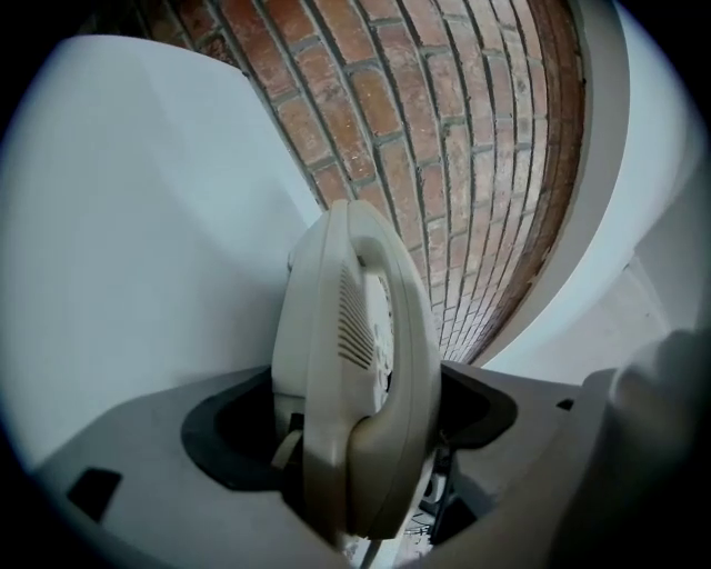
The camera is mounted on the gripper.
Checking: how far is the surface at 506,225 from my camera right now in centimetres? Format: JSON
Answer:
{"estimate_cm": 34.8}
What's the distance to the surface at 324,130 from the camera position in centimetres? Format: JSON
Answer:
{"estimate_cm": 20.3}
What's the range from the camera to the surface at 229,147 in centimetres? Format: JSON
Answer:
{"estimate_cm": 9.9}
What is the depth value of the surface at 248,285 in centimetres? Format: JSON
Answer:
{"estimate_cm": 10.2}
